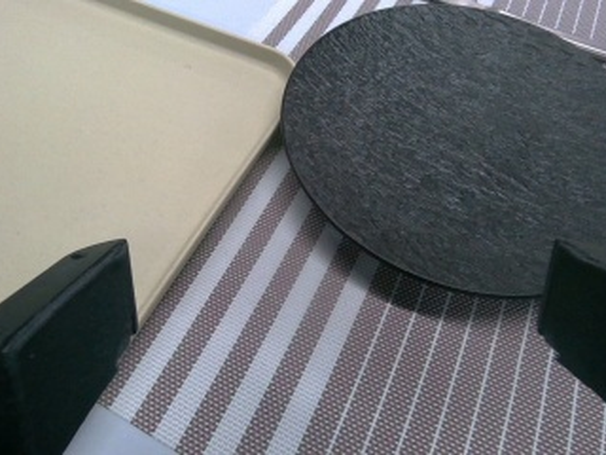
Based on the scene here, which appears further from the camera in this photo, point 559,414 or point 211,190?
point 211,190

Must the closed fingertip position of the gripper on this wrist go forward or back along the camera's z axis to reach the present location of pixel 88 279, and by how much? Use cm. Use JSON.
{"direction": "back", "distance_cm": 3.9}

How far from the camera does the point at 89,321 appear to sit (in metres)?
0.074

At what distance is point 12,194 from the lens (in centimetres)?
22.2

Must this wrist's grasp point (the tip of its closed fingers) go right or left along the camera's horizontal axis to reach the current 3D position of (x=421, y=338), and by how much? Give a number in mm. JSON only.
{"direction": "right", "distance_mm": 49}

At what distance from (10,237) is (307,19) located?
0.243 m

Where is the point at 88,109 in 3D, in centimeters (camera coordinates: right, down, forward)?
(-13.5, -7.4, 25.5)

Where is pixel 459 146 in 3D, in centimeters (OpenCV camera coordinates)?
(9.0, -4.6, 23.8)

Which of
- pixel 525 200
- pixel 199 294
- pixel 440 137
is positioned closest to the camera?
pixel 199 294

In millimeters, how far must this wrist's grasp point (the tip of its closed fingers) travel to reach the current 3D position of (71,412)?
68

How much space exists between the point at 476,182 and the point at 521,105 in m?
0.070

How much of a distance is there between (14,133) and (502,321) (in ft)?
0.961

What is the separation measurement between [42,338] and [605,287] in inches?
3.76

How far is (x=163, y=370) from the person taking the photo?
0.599 ft

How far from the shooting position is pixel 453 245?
0.201 metres

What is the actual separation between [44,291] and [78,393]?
19 mm

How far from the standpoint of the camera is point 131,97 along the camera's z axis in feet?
0.854

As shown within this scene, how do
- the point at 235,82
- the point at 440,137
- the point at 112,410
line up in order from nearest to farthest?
the point at 112,410
the point at 440,137
the point at 235,82

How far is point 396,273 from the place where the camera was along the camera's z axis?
21.0 cm

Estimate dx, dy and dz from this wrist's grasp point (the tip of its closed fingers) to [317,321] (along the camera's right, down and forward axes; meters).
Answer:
(0.000, 0.036, 0.084)

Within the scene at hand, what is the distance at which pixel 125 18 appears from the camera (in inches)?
11.68

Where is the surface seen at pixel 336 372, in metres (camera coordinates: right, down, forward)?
(0.015, 0.065, 0.185)

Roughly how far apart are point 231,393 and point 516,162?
0.640ft

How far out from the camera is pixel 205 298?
0.200 meters

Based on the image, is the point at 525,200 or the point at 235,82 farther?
the point at 235,82

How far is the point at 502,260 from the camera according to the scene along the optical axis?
19.9 centimetres

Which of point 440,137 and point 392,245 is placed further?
point 440,137
